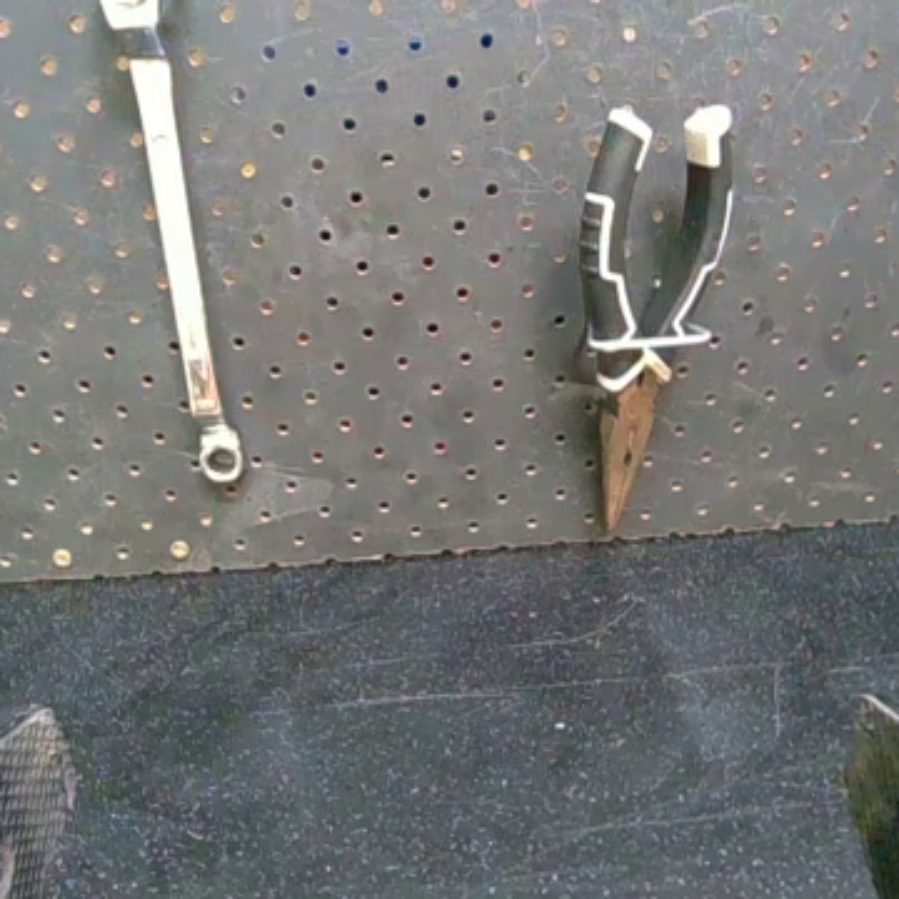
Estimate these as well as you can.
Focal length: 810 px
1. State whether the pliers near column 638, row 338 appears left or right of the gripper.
right
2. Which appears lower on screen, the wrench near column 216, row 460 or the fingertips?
the fingertips
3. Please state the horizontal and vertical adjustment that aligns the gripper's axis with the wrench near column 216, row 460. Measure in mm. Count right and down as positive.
-110, 85
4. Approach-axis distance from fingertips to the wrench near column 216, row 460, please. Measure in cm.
23
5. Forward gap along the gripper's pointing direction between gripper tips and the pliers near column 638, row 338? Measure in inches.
9
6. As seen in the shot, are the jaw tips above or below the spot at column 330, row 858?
above
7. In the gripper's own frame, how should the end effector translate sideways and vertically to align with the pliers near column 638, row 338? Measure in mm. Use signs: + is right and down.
62, 24
